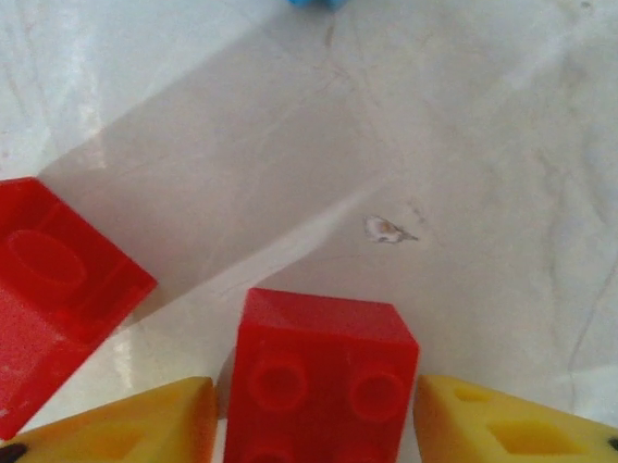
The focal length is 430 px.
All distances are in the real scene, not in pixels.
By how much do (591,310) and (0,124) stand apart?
127 millimetres

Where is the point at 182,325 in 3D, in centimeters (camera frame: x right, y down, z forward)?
(-2.7, 2.0, 8.9)

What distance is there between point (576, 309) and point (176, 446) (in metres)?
0.09

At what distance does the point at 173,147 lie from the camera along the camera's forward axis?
0.08 metres

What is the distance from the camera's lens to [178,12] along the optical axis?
0.08 metres

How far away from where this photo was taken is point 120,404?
76 millimetres

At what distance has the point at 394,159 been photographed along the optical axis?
8.5 cm

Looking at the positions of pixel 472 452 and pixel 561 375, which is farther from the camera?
pixel 561 375

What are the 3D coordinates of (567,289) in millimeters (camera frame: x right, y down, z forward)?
(56, 13, 92)

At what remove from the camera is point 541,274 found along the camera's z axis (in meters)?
0.09

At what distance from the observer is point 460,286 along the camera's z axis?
0.298 ft

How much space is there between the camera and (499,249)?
9.0cm

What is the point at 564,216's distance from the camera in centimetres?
8.9

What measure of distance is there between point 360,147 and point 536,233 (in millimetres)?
42

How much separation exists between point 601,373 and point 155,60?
0.383 feet

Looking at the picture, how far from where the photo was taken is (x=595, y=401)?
9.8 cm

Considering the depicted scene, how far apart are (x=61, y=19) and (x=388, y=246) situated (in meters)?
0.07

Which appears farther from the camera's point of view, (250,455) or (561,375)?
(561,375)

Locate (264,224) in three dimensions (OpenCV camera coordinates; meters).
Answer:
(-0.009, -0.001, 0.086)

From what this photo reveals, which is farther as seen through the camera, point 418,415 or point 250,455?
point 418,415
